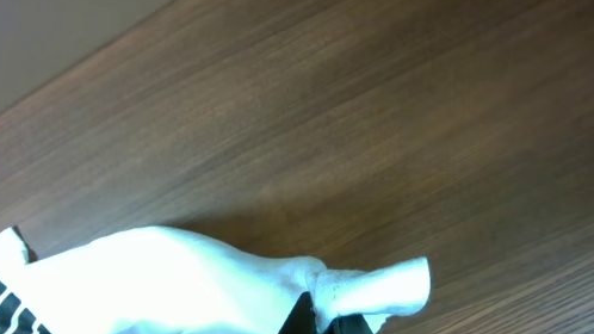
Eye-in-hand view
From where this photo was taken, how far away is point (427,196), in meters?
0.398 meters
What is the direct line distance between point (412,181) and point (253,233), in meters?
0.184 meters
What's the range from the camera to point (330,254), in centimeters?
41.4 centimeters
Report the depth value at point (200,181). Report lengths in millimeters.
469 millimeters
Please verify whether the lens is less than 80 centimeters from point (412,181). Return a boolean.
true
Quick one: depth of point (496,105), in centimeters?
39.6 centimeters
